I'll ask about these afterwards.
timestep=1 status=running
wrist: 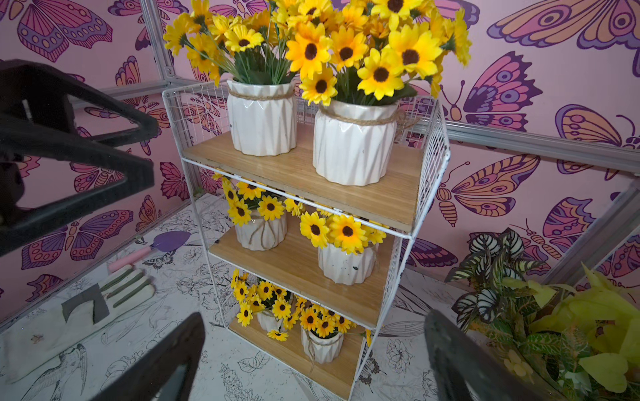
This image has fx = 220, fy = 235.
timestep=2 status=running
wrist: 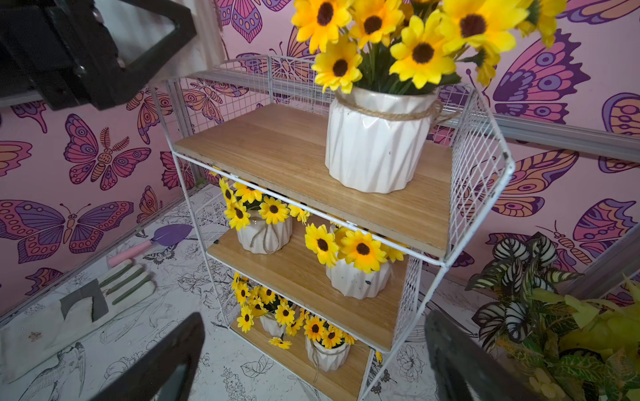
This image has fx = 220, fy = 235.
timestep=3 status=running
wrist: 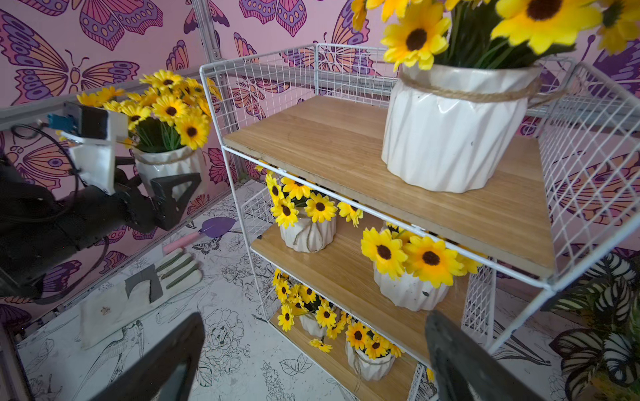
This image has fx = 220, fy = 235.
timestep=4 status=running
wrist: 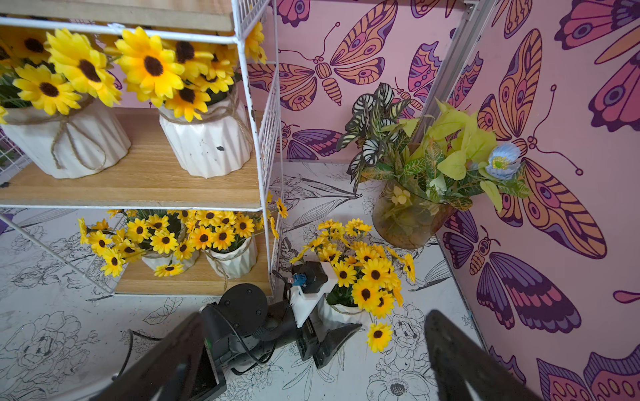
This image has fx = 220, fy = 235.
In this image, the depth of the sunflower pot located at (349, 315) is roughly 35 cm.
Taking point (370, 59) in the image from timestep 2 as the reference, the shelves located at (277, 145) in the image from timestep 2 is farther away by 10 cm.
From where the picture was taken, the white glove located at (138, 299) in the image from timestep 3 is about 56 cm away.
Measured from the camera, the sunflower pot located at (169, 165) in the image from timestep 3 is 31 cm away.
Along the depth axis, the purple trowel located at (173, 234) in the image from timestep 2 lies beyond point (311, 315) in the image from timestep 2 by 29 cm.
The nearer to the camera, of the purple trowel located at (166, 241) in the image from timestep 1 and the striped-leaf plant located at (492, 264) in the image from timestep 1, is the striped-leaf plant.
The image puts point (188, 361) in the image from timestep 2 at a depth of 8 cm.
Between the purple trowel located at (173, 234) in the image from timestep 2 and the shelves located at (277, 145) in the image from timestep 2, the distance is 60 cm.
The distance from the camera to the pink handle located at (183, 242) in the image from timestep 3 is 68 cm.
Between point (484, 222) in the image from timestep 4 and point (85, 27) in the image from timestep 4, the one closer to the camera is point (85, 27) in the image from timestep 4.
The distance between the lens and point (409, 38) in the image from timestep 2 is 13 cm.
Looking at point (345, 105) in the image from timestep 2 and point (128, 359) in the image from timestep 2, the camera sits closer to point (345, 105) in the image from timestep 2.
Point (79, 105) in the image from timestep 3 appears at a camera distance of 23 cm.
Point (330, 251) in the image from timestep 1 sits 31 cm from the camera.
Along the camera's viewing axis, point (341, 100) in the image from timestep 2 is 19 cm out.
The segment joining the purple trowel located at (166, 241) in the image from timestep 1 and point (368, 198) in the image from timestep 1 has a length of 71 cm.
